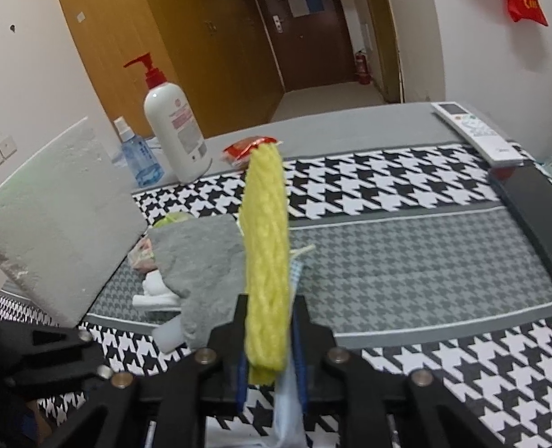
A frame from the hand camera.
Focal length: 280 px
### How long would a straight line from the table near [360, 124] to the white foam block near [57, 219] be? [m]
Estimated: 0.408 meters.

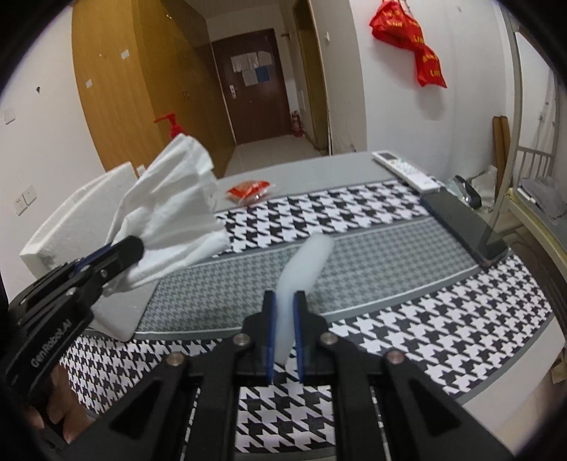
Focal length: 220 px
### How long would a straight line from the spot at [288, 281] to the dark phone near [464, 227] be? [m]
Estimated: 0.279 meters.

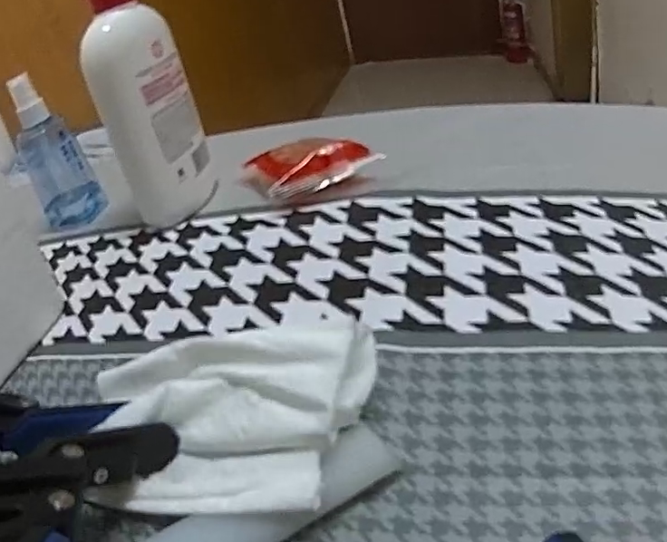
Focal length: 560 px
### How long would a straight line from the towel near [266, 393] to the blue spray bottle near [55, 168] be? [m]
Estimated: 0.301 meters.

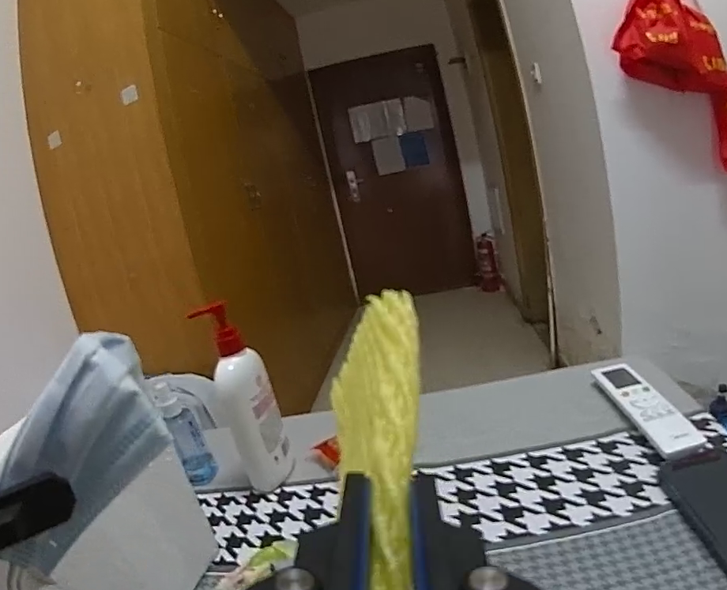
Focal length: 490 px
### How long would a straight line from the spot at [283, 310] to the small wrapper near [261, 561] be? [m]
Estimated: 1.984 meters.

